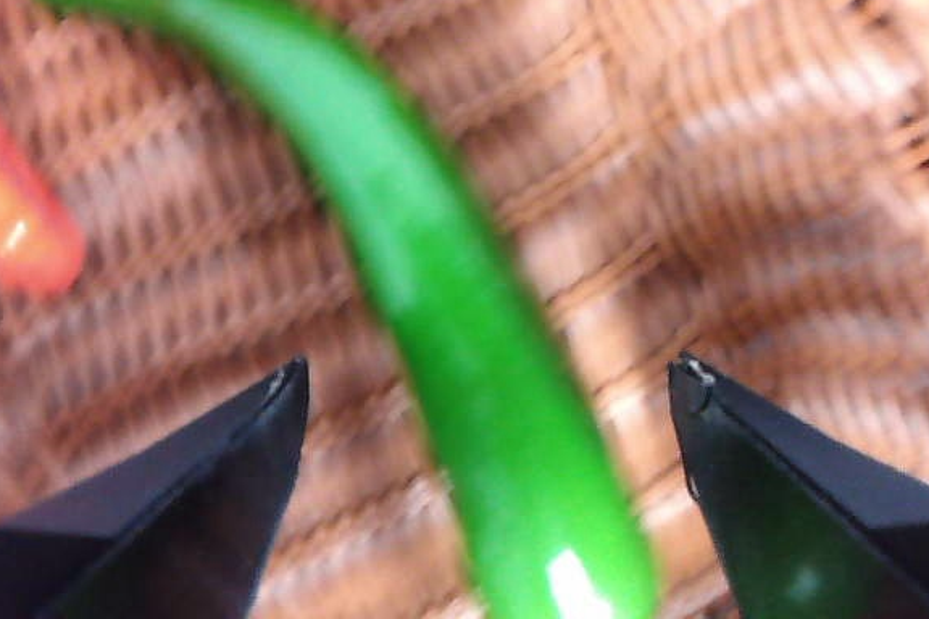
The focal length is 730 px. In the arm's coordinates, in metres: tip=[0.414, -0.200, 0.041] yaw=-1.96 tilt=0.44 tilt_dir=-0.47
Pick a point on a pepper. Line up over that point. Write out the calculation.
Pepper: pixel (433, 279)
Going straight down, the gripper lands at: (492, 381)
Offset right in the picture ≈ -0.010 m
Offset up in the picture ≈ 0.017 m
Picture right, in the arm's axes = (cos(yaw), sin(yaw)) = (cos(-1.96), sin(-1.96)) = (-0.379, -0.925)
Picture up, in the arm's axes = (-sin(yaw), cos(yaw)) = (0.925, -0.379)
Move = offset right × picture right + offset up × picture up = -0.010 × (-0.379, -0.925) + 0.017 × (0.925, -0.379) = (0.020, 0.003) m
Goal = tip + move = (0.414, -0.200) + (0.020, 0.003) = (0.434, -0.197) m
Length of the move = √(0.020² + 0.003²) = 0.02022 m
Lined up before the move (within 0.02 m)? 0.02022 ≥ 0.02, so no
